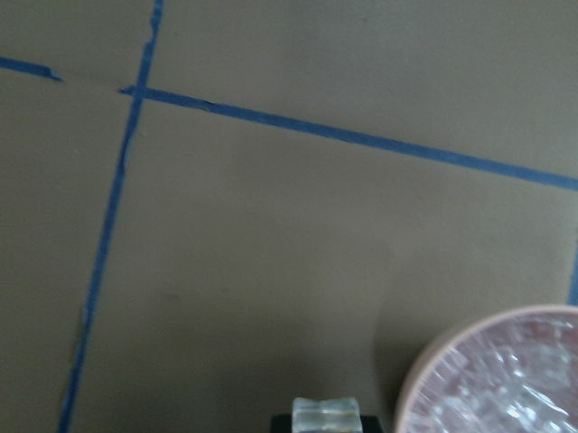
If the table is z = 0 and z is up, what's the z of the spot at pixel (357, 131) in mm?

0

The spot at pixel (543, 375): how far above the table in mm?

74

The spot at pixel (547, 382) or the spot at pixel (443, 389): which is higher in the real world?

spot at pixel (547, 382)

